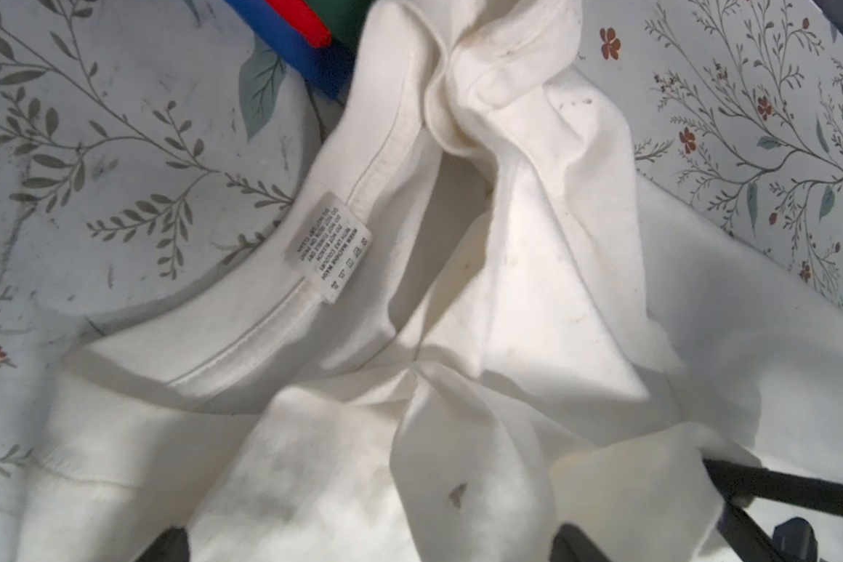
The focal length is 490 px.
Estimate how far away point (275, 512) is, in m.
0.14
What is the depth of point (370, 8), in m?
0.14
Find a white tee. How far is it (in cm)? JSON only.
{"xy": [553, 340], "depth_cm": 19.6}
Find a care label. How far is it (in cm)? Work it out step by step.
Location: (335, 241)
Edge pixels: (308, 280), (352, 213)
Size in pixels = √((352 - 308)² + (280 - 213)²) = 80 px
True size ≈ 2.9 cm
Depth = focal length · true size / size in pixels = 490 · 2.9 / 80 = 17.8 cm
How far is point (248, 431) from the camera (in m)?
0.16
